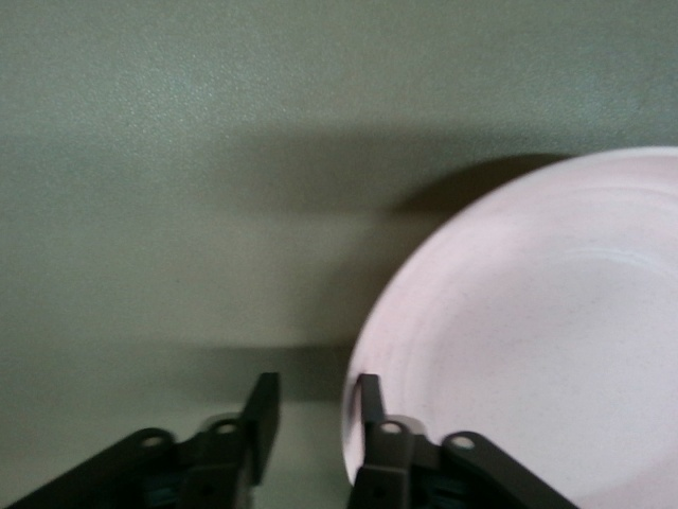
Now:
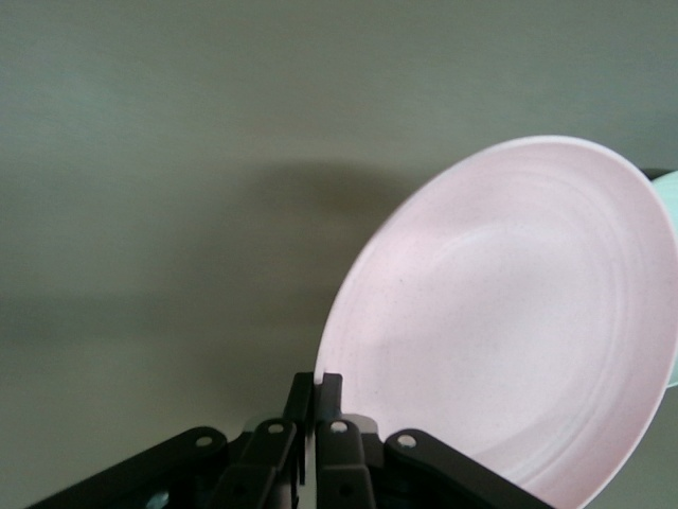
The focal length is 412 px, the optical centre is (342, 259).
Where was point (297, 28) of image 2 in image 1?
out of view
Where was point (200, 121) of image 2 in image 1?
out of view
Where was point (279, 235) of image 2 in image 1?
out of view
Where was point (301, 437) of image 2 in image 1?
on the gripper
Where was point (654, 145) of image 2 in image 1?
out of view
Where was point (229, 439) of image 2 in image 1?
on the gripper
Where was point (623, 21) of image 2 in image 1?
out of view
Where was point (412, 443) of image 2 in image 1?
on the gripper
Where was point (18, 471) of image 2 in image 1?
out of view
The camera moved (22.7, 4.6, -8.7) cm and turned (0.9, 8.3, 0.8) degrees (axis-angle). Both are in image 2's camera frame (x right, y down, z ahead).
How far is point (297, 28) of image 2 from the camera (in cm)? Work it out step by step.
In image 1: out of view, so can't triangulate
Depth ≈ 26.2 cm
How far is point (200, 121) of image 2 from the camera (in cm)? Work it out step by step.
In image 1: out of view, so can't triangulate
Depth ≈ 26.5 cm
